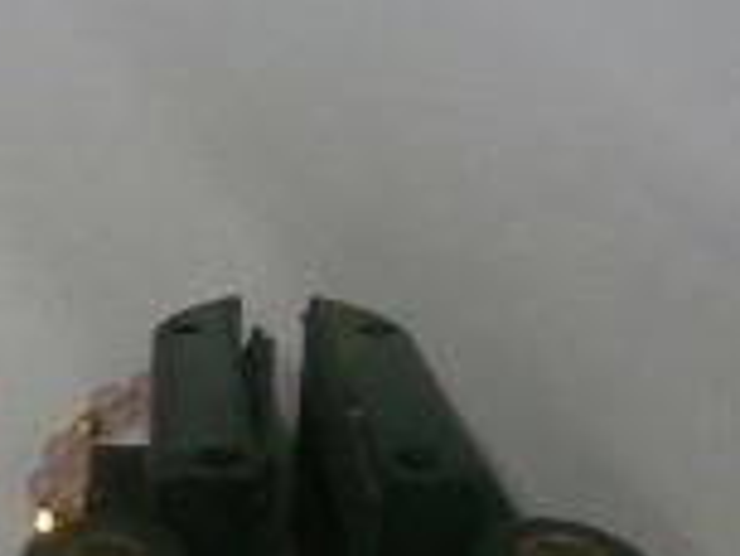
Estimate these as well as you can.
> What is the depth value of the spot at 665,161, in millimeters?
I'd say 138 mm.
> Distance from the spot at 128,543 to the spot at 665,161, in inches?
Roughly 3.7 in.
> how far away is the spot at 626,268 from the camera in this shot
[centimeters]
The spot at 626,268 sits about 13.0 cm away.
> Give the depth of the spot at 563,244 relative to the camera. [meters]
Its depth is about 0.131 m.
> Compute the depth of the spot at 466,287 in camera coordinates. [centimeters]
Its depth is about 12.6 cm.
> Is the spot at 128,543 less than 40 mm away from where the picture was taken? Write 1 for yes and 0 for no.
0
